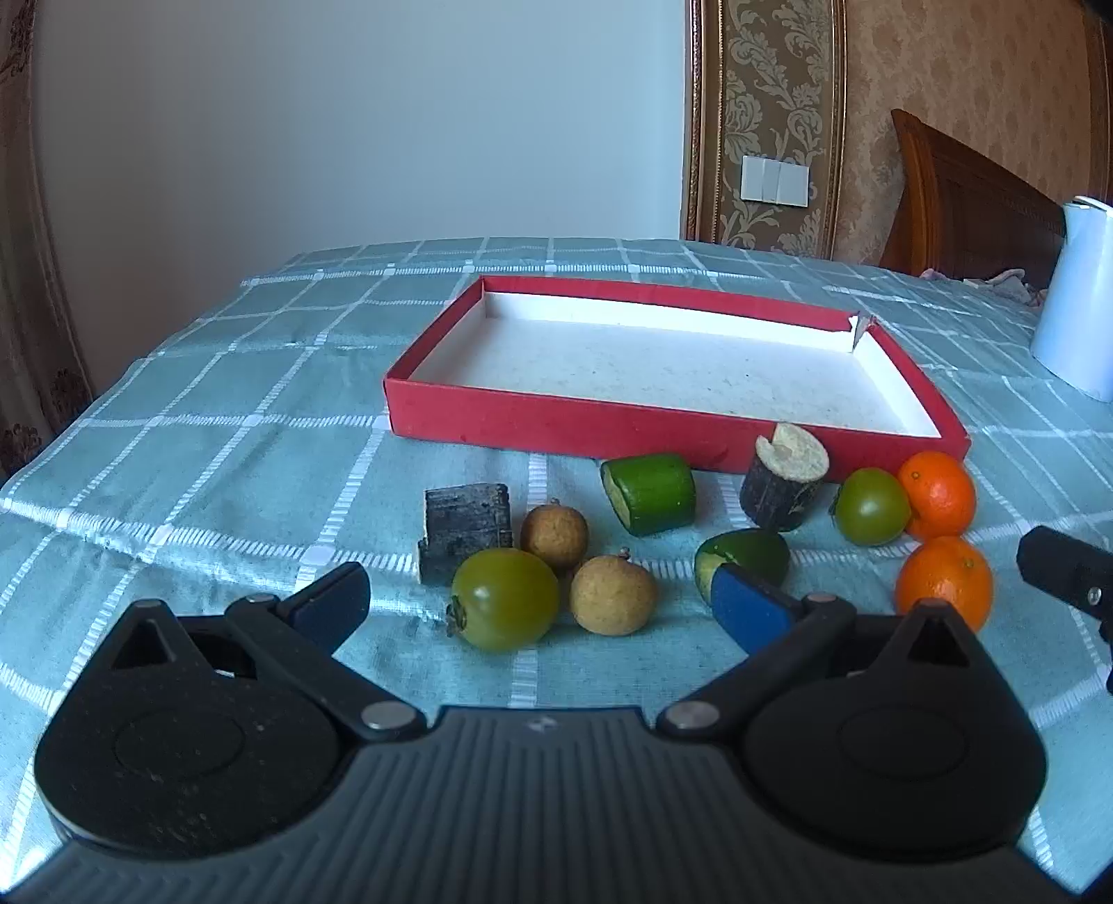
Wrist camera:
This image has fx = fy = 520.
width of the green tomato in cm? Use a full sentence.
The green tomato is roughly 3.4 cm across.
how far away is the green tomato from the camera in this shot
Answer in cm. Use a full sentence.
The distance between the lens and the green tomato is 14.9 cm.
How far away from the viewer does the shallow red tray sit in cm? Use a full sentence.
The shallow red tray appears at a camera distance of 23.0 cm.
